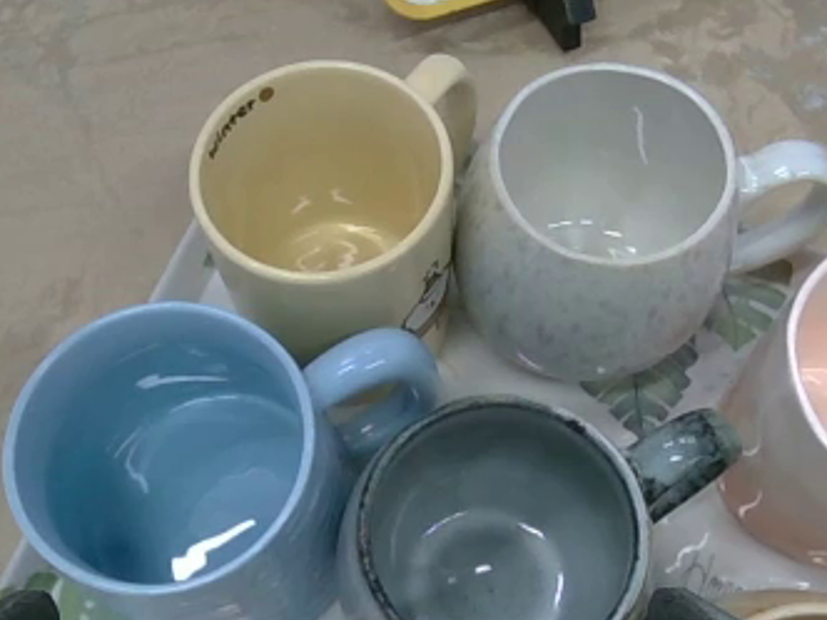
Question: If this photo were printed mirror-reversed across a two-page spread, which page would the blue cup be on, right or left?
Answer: Right.

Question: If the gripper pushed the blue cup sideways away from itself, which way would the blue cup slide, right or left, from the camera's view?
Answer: Left.

